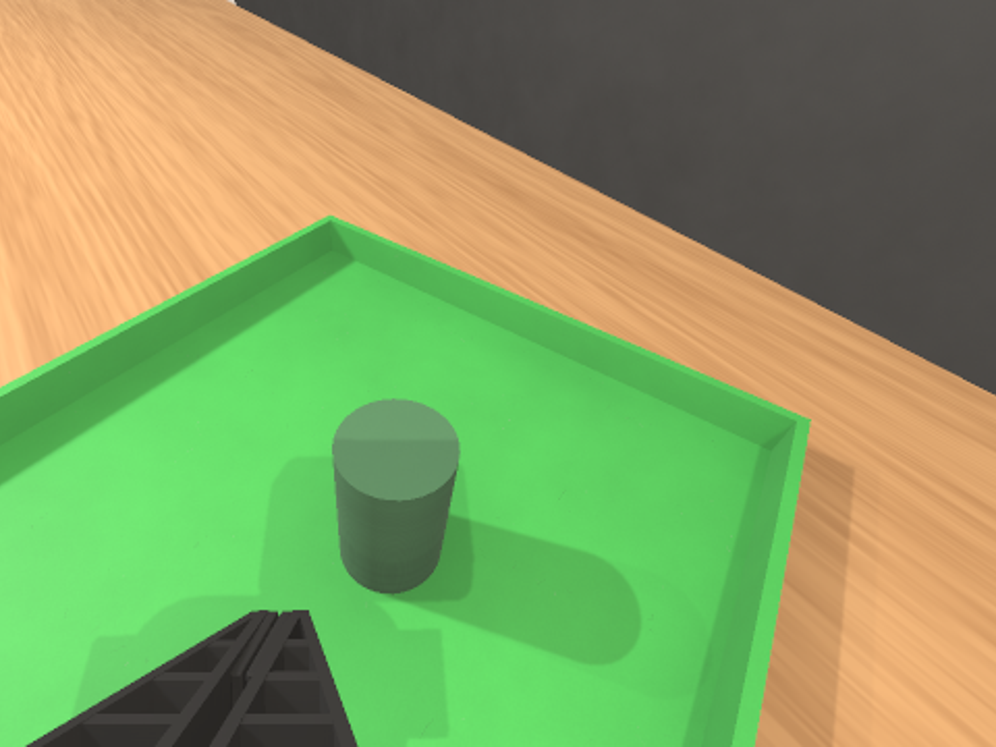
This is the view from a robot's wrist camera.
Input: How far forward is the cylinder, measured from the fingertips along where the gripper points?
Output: 0.020 m in the pointing direction.
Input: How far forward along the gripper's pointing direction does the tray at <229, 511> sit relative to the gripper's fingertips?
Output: The tray is 0.071 m ahead.
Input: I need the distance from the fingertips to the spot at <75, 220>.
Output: 0.312 m from the fingertips.
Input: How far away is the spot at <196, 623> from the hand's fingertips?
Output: I estimate 0.061 m.
